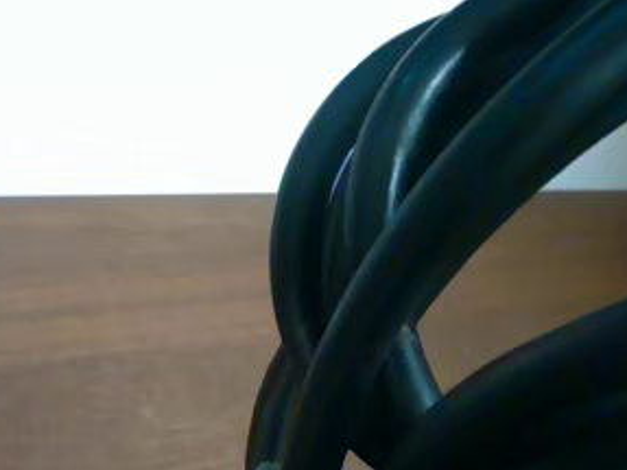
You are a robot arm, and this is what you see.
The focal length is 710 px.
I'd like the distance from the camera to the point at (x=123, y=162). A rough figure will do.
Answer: 0.57 meters.
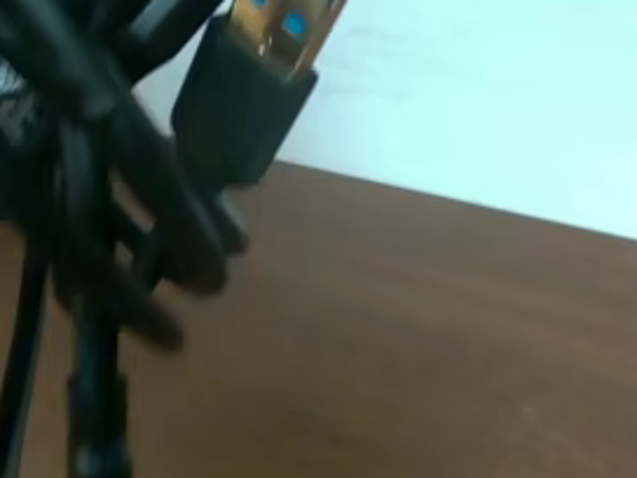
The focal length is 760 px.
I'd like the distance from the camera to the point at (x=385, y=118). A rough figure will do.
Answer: 0.65 meters.
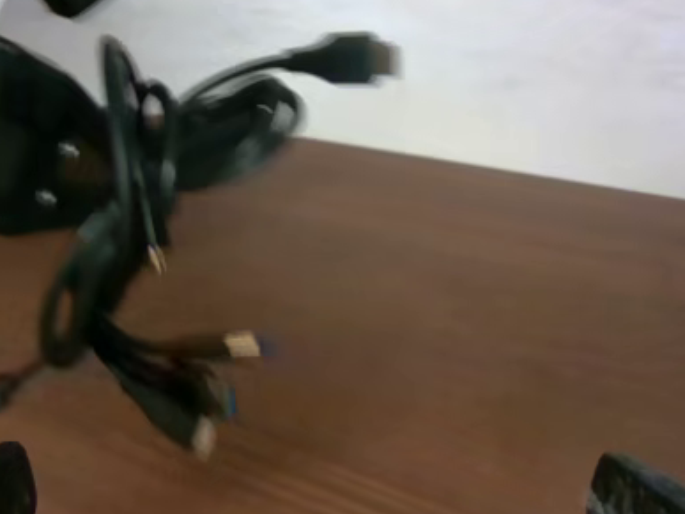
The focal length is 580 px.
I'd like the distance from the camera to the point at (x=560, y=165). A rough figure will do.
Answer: 0.61 meters.
